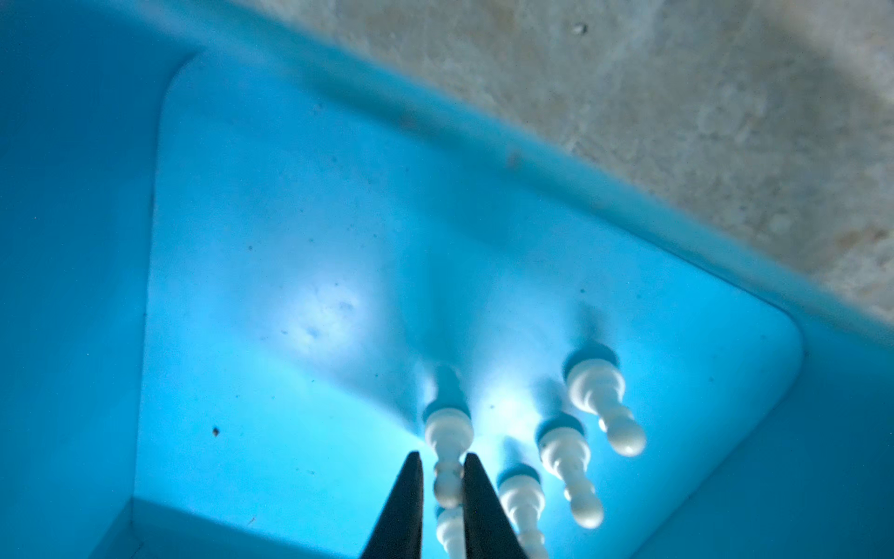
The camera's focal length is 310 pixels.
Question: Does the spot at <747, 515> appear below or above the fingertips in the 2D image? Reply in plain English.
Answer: The spot at <747, 515> appears below the fingertips in the 2D image.

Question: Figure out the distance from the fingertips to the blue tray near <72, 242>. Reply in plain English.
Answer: My estimate: 98 millimeters.

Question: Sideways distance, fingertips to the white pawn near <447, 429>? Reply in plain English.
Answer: I'd say 3 millimeters right.

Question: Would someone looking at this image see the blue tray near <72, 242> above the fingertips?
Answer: Yes.

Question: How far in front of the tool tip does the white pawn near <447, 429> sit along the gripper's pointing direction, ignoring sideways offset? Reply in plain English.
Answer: About 6 millimeters.

